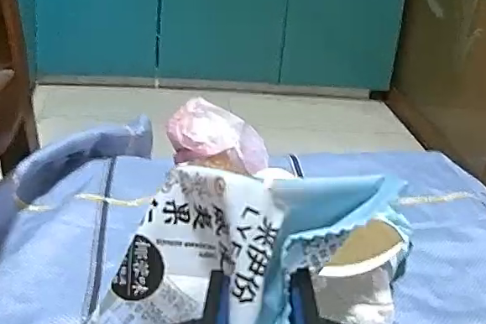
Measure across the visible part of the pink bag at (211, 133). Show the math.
True size ≈ 7.9 cm
Endpoints: (166, 127), (264, 142)
Size in pixels = √((264 − 166)² + (142 − 127)²) = 99 px
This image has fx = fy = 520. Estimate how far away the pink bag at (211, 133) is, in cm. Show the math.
Distance = focal length × true size ÷ size in pixels = 520 × 7.9 ÷ 99 = 41.5 cm
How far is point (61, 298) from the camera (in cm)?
29.4
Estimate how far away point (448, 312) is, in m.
0.310
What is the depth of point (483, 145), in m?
1.282
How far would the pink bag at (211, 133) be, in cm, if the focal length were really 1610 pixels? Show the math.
Distance = focal length × true size ÷ size in pixels = 1610 × 7.9 ÷ 99 = 128.5 cm
